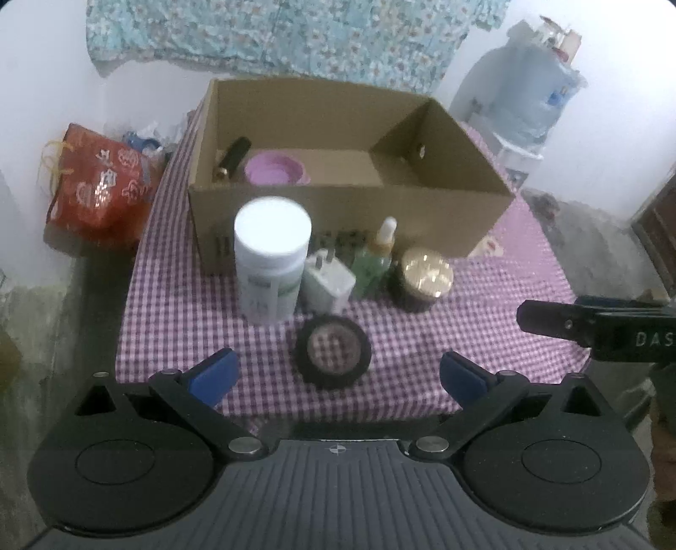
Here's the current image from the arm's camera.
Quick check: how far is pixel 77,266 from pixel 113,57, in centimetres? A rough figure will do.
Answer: 68 cm.
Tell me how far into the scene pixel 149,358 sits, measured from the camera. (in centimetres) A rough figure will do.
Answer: 23 cm.
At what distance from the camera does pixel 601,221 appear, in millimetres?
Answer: 1657 mm.
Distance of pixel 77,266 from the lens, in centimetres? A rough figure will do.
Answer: 72 cm.
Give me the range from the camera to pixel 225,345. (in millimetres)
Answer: 251 mm.
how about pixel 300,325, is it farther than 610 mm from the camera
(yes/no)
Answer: No.
